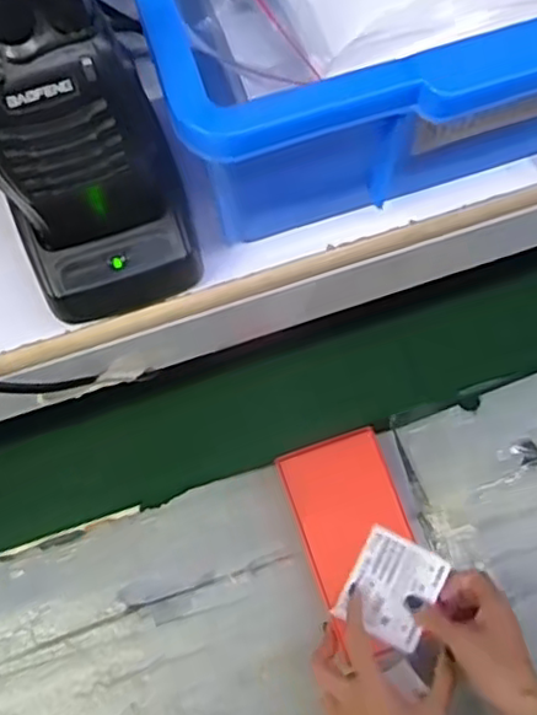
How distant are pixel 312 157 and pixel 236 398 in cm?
65.1

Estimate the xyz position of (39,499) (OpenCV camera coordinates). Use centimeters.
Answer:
(-26.6, 16.5, 85.6)

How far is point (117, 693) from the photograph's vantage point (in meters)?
0.64

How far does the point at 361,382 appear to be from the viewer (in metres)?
0.91

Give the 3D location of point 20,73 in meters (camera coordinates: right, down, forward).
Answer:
(-0.069, -0.079, 0.206)

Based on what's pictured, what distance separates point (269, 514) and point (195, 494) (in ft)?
0.23

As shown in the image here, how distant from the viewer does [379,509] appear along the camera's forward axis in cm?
63.1

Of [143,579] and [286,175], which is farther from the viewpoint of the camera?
[143,579]

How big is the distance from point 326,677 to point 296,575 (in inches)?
3.90

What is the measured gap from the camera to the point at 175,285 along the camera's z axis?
29.7 centimetres

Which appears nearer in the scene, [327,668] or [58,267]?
[58,267]

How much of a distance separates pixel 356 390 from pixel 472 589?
357 mm

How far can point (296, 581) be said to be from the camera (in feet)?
2.17

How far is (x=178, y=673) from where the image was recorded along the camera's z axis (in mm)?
647

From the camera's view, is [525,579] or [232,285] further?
[525,579]

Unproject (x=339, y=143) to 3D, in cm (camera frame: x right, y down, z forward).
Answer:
(2.9, -8.7, 29.7)

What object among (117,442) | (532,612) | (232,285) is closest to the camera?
(232,285)

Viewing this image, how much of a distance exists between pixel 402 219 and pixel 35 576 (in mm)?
510

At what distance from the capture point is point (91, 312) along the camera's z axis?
0.29m

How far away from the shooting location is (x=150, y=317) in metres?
0.31

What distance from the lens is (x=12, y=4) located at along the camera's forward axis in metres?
0.20

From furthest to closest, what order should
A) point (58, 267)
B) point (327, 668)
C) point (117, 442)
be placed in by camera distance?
point (117, 442) > point (327, 668) > point (58, 267)

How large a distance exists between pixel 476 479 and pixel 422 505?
58 millimetres
